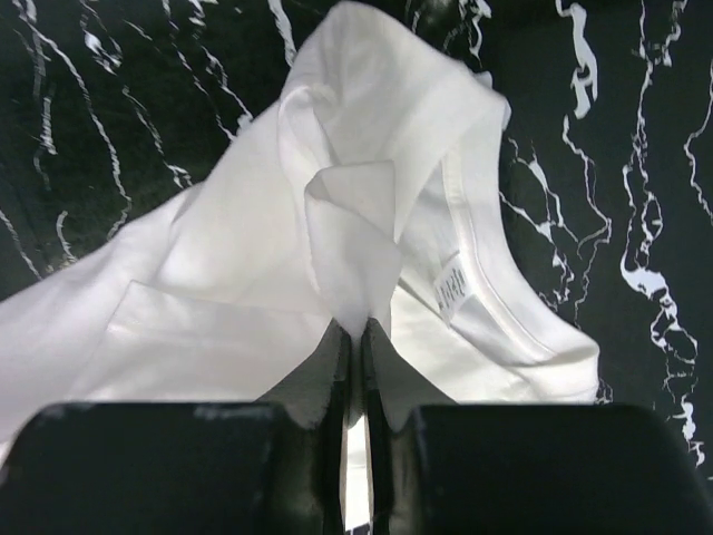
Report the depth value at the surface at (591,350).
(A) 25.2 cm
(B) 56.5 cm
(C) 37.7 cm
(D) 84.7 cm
A
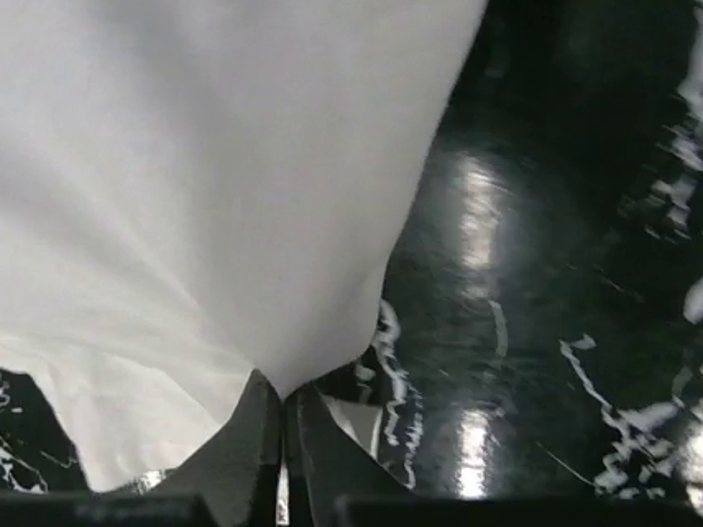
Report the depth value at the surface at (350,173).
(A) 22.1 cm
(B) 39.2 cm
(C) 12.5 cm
A
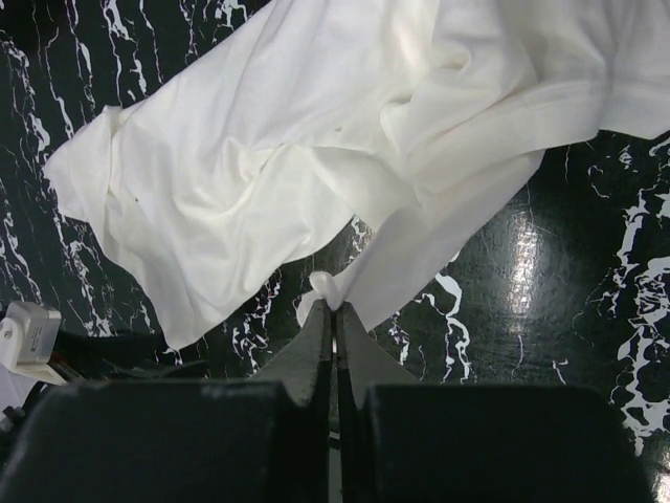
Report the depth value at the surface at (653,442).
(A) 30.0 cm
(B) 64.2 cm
A
